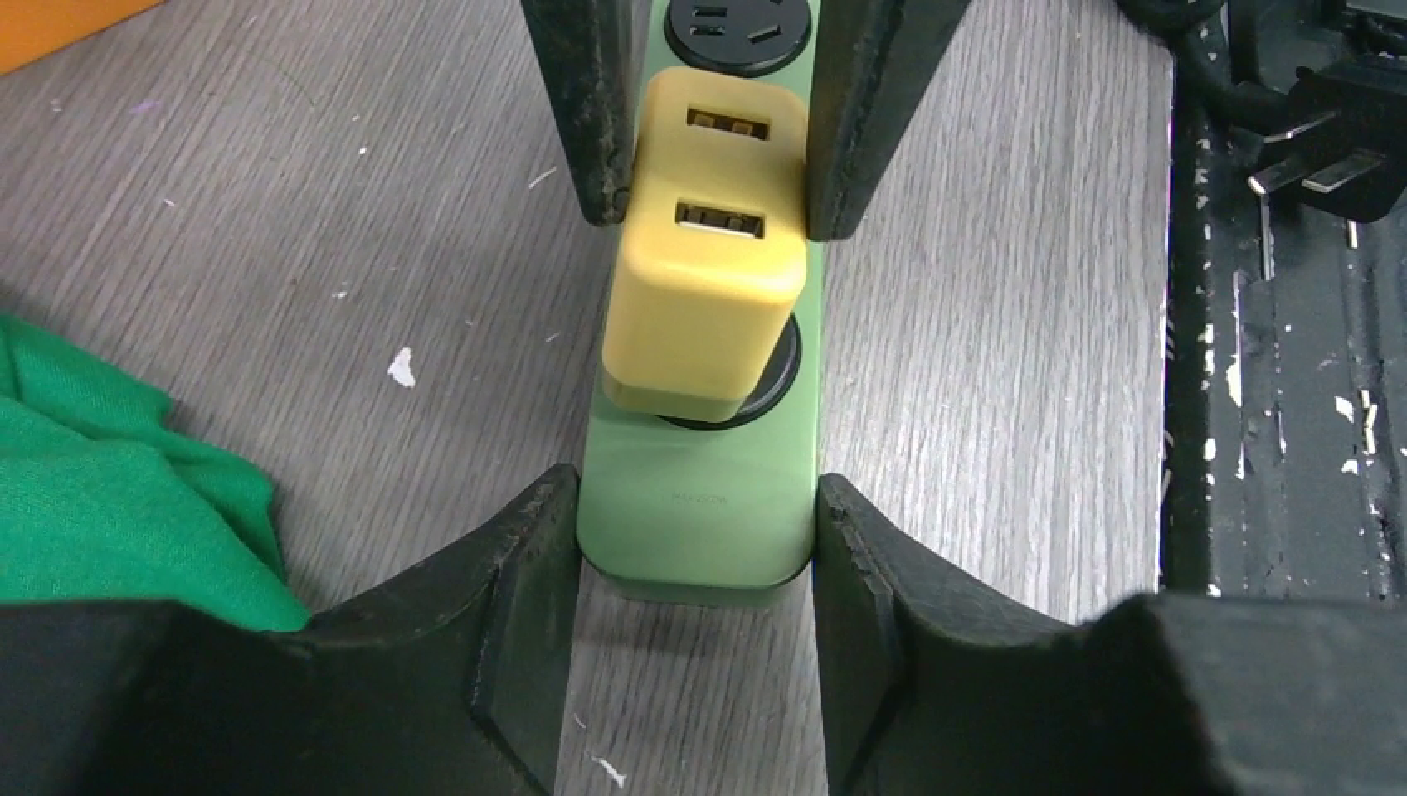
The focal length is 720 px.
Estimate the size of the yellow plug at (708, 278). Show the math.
Real size ≈ 5.5 cm
Opposite edges: (685, 418), (743, 80)
Apparent size = √((743 − 685)² + (418 − 80)²) = 343 px
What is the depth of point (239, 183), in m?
0.192
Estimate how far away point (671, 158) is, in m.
0.101
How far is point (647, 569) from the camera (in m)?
0.129
